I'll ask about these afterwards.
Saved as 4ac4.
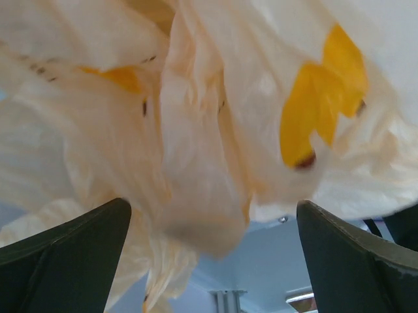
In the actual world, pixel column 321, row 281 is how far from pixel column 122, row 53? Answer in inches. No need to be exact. roughly 5 inches
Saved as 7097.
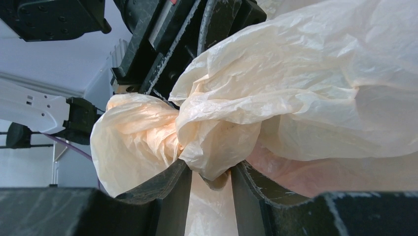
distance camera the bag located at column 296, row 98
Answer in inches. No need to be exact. roughly 4 inches
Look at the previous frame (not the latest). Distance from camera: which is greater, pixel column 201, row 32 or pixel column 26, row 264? pixel column 201, row 32
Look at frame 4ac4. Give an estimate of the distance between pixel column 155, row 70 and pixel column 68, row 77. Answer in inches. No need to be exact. roughly 2 inches
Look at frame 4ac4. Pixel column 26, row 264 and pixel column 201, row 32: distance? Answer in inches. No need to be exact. roughly 4 inches
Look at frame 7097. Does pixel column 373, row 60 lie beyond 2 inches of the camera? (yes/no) yes
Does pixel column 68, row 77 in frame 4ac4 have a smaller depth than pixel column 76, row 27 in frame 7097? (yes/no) yes
